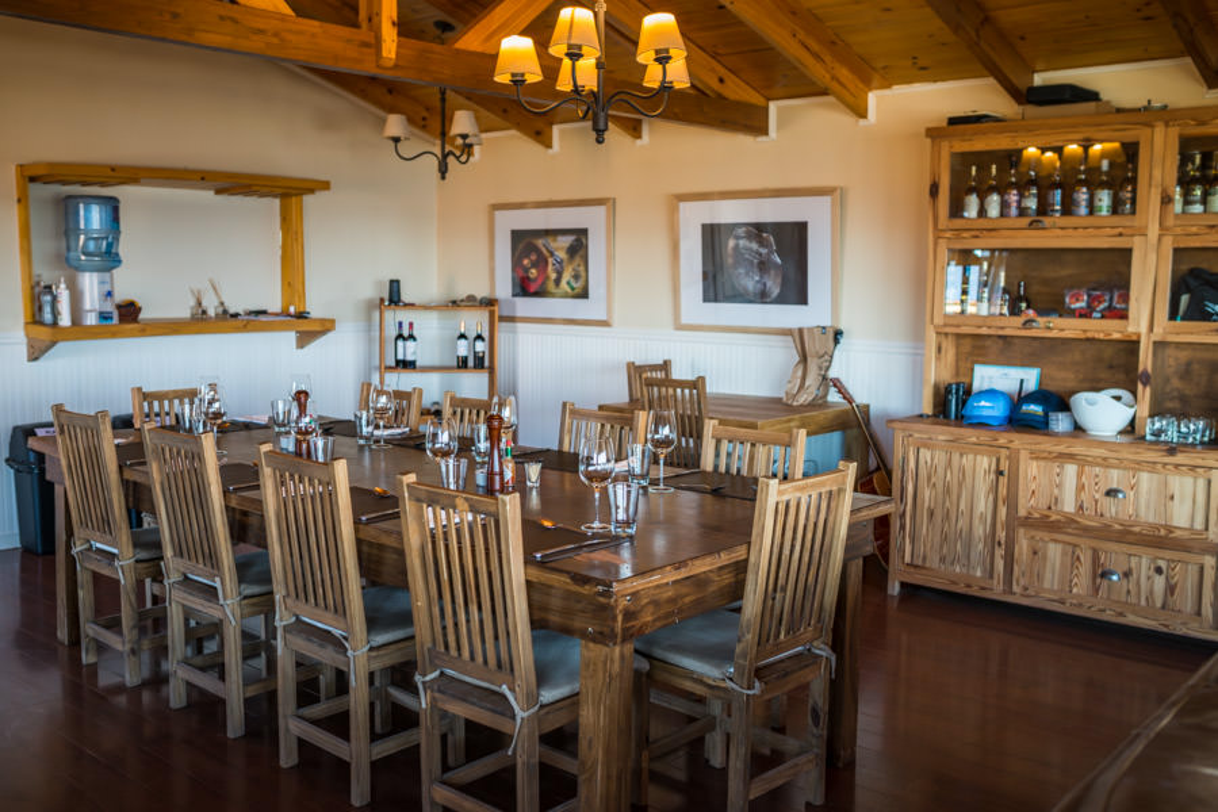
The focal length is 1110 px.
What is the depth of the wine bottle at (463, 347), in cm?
771.1
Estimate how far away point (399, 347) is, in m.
7.641
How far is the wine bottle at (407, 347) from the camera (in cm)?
766.0
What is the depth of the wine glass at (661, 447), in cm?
351.8
